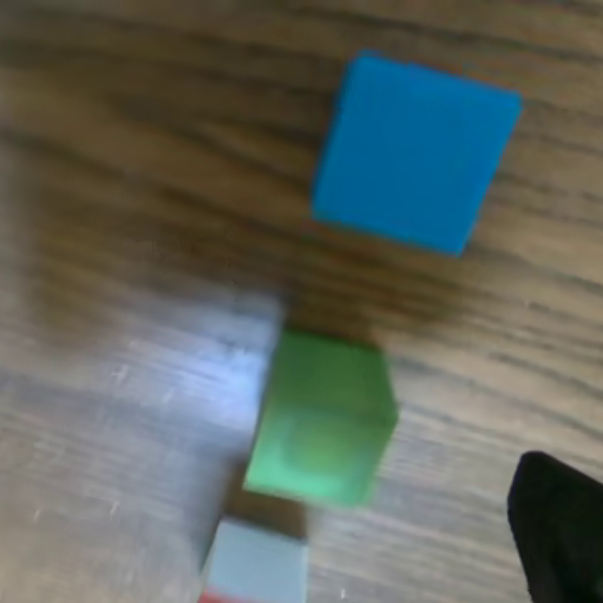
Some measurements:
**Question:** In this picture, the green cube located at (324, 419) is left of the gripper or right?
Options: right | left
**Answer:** right

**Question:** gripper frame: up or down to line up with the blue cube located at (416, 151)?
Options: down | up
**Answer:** up

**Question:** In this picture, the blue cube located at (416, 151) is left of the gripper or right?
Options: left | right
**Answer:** right

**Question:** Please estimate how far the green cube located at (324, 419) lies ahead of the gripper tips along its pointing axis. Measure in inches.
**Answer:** 0.4 inches.

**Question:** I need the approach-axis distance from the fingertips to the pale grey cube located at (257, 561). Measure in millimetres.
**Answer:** 22 millimetres.

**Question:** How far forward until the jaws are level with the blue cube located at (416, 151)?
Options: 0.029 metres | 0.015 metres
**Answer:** 0.015 metres

